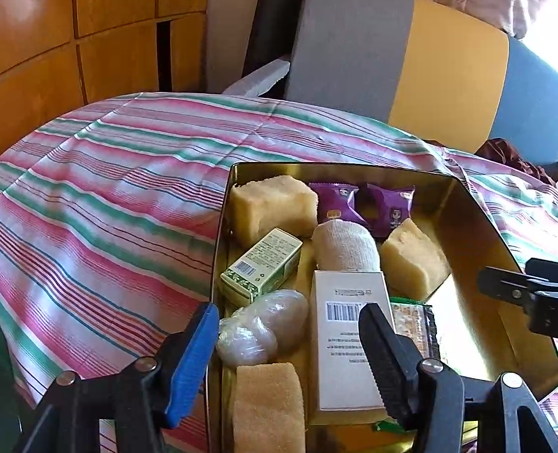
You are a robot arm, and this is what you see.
Need the farther of the striped cloth near column 101, row 193 and the tall white box near column 344, row 349 from the camera.
striped cloth
Need the farther of the point at column 92, row 421 and the point at column 240, row 328 from the camera.
point at column 240, row 328
Need the farther of the point at column 267, row 232 and the point at column 409, row 65 from the camera.
point at column 409, row 65
Need the farther of the point at column 90, row 394 and the point at column 389, row 4 from the camera.
point at column 389, row 4
camera to the point at column 250, row 159 distance pls
Give it in centimetres. Number only.
39.0
Distance between the point at column 267, row 232 and the tall white box near column 344, row 349 please
Give it in centimetres. Number only.
13.5
